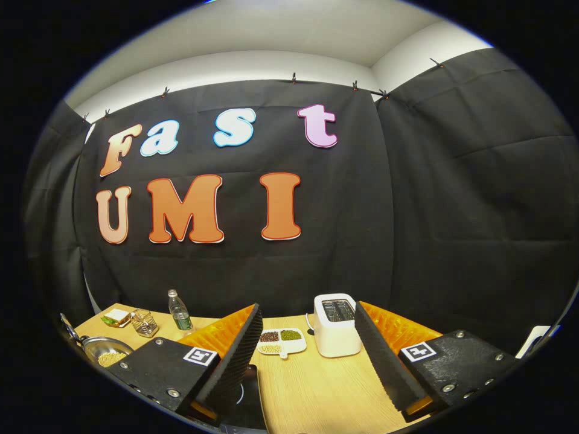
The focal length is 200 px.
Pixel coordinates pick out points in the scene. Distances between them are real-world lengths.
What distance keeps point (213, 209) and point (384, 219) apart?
753 millimetres

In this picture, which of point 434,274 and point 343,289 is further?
point 343,289

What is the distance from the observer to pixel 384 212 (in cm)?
82.2

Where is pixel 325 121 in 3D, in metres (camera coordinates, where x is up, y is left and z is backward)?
(0.537, -0.166, -0.836)

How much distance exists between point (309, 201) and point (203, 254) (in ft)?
1.685

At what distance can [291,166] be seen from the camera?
80.0 cm

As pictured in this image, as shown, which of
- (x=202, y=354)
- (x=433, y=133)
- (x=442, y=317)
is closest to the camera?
(x=202, y=354)

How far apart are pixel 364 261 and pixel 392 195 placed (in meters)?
0.379

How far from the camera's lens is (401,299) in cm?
70.9

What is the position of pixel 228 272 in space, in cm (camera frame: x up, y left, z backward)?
(-25.9, 25.7, -74.5)

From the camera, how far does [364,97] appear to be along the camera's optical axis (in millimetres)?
898

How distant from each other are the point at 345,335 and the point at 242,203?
0.639 metres

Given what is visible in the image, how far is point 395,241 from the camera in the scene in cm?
80.2

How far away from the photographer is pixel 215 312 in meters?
0.725

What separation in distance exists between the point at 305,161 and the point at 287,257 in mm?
471

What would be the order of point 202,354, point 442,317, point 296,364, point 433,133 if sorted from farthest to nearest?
point 433,133 > point 442,317 > point 296,364 > point 202,354

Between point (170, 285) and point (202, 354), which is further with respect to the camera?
point (170, 285)

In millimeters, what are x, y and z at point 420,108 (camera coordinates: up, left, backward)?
(629, -638, -650)

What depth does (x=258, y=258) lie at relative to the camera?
0.764 meters

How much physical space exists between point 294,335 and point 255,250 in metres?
0.404

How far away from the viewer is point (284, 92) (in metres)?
0.830

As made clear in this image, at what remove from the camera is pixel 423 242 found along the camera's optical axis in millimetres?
661
